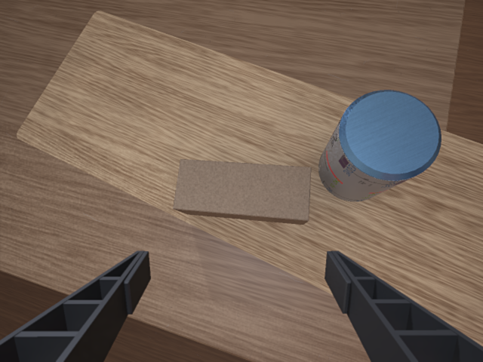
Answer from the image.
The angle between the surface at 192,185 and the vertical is 90°.
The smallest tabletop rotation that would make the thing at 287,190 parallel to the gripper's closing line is 6°.
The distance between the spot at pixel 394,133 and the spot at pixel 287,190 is 10.1 cm.
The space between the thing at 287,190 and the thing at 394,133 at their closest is 1.5 cm.
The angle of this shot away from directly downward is 15°.
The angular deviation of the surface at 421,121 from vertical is 90°.
